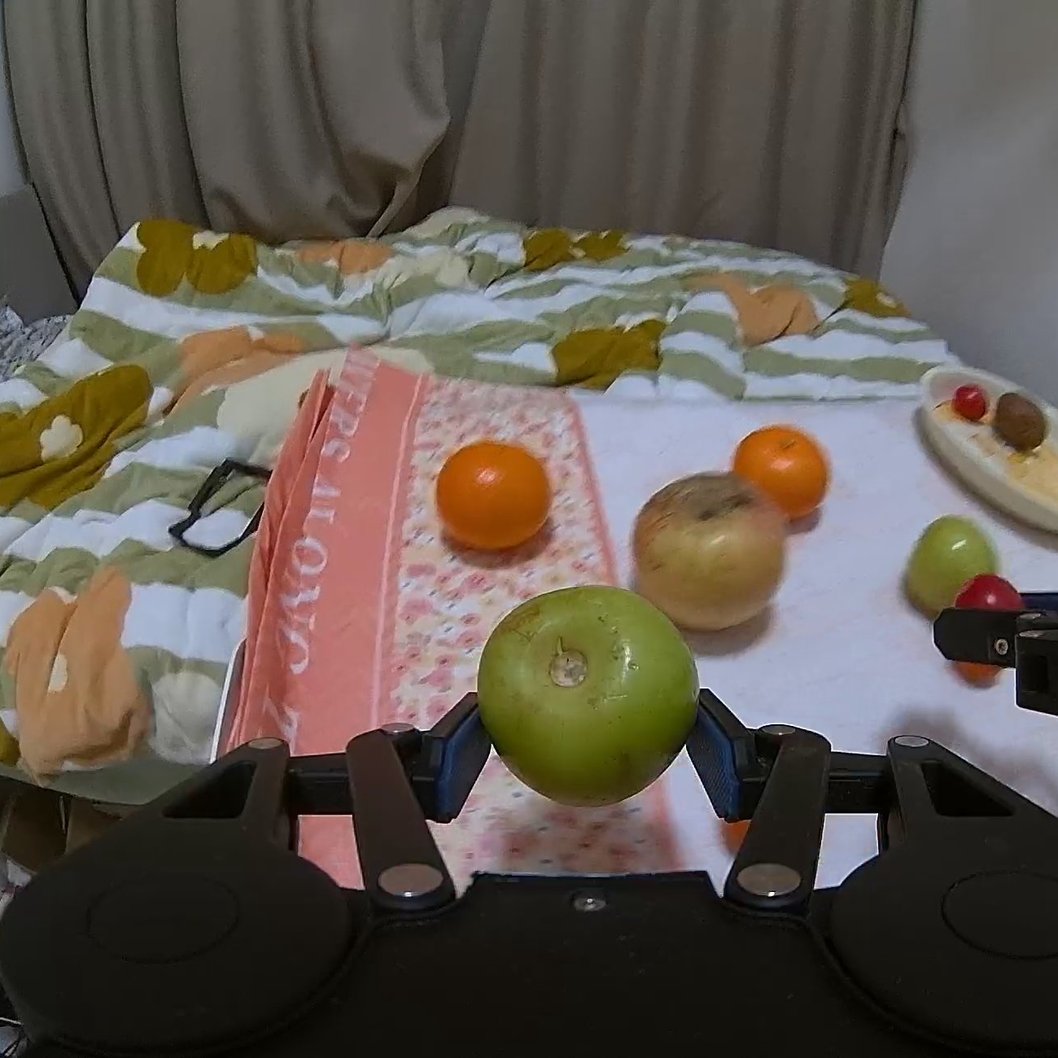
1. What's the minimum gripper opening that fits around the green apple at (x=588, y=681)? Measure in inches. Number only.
1.9
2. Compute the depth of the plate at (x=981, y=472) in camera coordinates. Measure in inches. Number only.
14.2
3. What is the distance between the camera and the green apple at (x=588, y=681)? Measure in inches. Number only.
4.8
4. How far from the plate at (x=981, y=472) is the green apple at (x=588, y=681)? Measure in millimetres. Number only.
373
